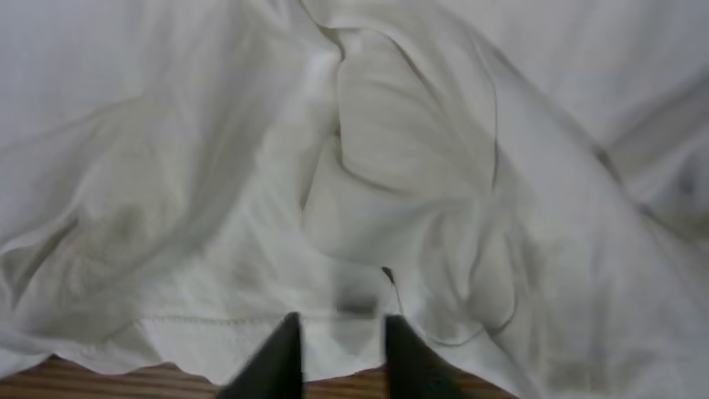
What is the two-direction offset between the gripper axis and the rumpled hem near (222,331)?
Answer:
1.9in to the left, 1.2in down.
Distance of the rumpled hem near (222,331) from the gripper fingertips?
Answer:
About 2.6in.
